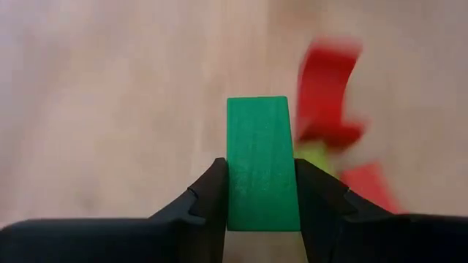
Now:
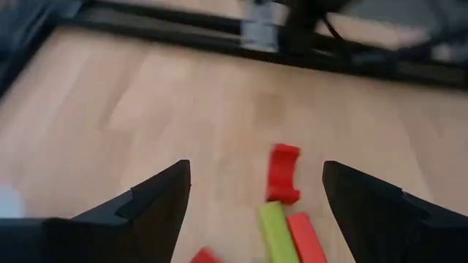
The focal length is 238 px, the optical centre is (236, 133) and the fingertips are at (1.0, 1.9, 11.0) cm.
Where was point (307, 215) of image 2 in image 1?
[377, 168]
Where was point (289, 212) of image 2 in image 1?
[342, 161]
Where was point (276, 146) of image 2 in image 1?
[316, 42]
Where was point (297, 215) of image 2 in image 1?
[358, 170]
